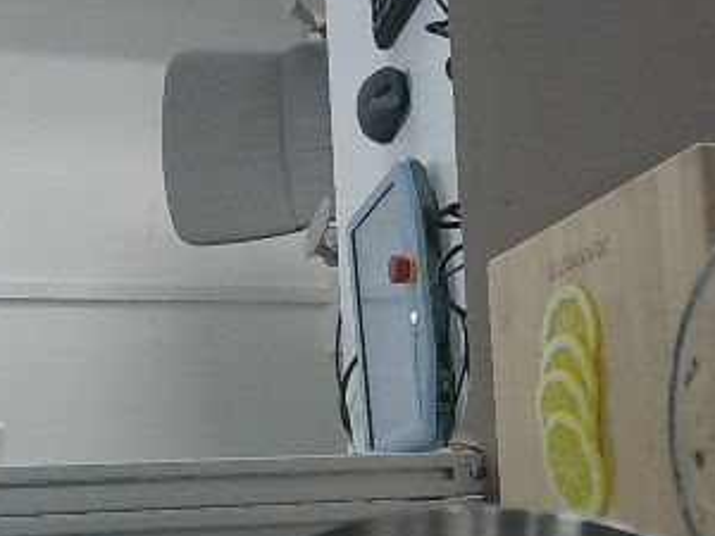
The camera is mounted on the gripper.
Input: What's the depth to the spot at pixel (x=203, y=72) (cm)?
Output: 238.4 centimetres
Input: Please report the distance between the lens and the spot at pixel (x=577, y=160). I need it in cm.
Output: 62.7 centimetres
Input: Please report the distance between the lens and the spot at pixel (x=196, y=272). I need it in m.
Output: 2.735 metres
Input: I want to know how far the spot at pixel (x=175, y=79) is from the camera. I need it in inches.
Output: 93.1 inches
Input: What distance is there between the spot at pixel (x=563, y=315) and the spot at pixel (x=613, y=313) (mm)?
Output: 47 millimetres
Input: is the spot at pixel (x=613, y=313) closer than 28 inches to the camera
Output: yes
